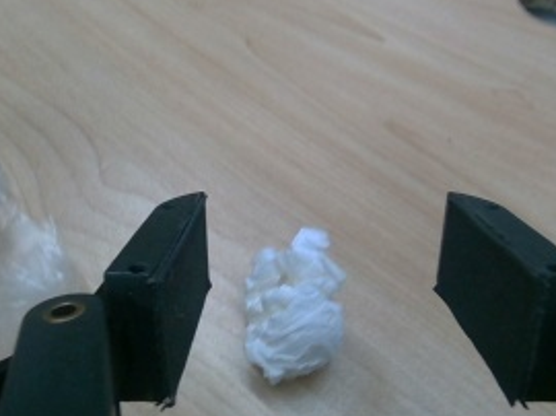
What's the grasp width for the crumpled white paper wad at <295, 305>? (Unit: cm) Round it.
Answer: I'd say 3 centimetres.
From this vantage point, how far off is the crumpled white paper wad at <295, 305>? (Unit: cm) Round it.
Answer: The camera is 13 centimetres from the crumpled white paper wad at <295, 305>.
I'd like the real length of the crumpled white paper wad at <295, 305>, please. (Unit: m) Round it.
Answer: I make the crumpled white paper wad at <295, 305> about 0.04 metres.
